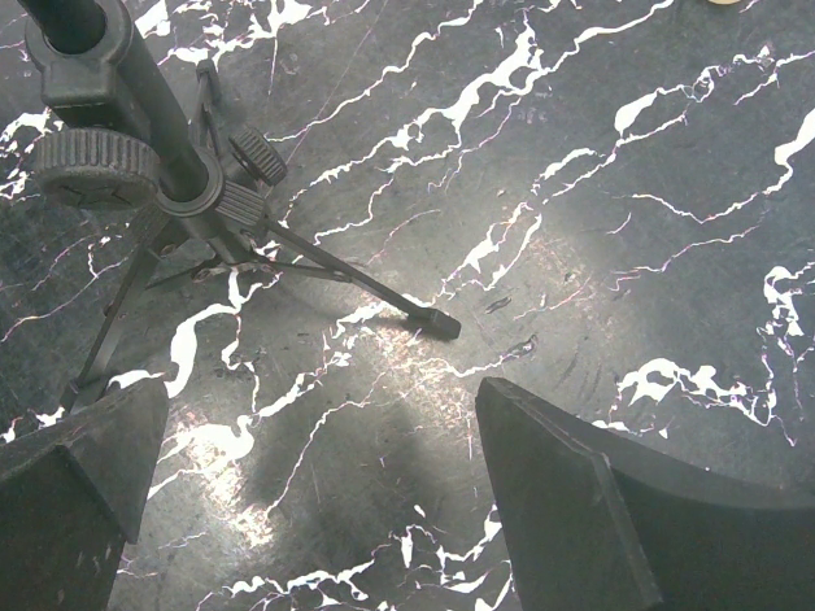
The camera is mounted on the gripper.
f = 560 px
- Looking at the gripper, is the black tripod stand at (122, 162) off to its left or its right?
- Left.
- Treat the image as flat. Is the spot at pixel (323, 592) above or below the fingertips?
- Below.
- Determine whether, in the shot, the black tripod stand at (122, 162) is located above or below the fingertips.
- Above.
